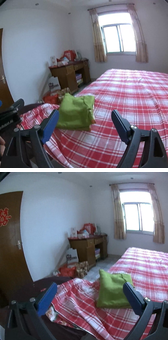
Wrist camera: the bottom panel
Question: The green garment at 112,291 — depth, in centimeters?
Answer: approx. 34.5 cm

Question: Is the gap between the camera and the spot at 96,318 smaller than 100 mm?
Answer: no

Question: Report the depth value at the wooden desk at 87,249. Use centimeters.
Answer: approx. 179.8 cm

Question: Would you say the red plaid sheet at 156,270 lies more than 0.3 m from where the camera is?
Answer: yes

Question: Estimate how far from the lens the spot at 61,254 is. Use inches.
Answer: approx. 76.2 in

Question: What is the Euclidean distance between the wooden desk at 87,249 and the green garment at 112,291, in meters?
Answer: approx. 1.487 m

